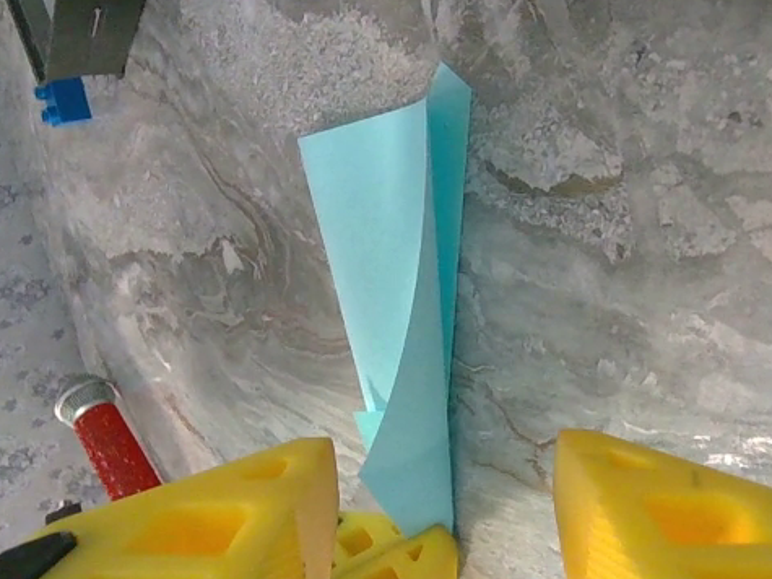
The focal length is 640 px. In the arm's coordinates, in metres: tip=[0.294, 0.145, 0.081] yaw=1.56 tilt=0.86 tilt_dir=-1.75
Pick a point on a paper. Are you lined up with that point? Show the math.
Paper: pixel (389, 173)
Where the gripper would land if it went straight down: (681, 321)
Offset right in the image ≈ -0.093 m
Offset up in the image ≈ 0.018 m
Image right, in the arm's axes = (cos(yaw), sin(yaw)) = (cos(1.56), sin(1.56)) = (0.011, 1.000)
Image up, in the arm's axes = (-sin(yaw), cos(yaw)) = (-1.000, 0.011)
Move = offset right * image right + offset up * image up = -0.093 * (0.011, 1.000) + 0.018 * (-1.000, 0.011) = (-0.019, -0.093) m
Target = tip + move = (0.294, 0.145) + (-0.019, -0.093) = (0.275, 0.052) m
Length of the move = sqrt((-0.019)^2 + (-0.093)^2) = 0.095 m
Lined up (within 0.02 m)? 0.095 >= 0.02, so no
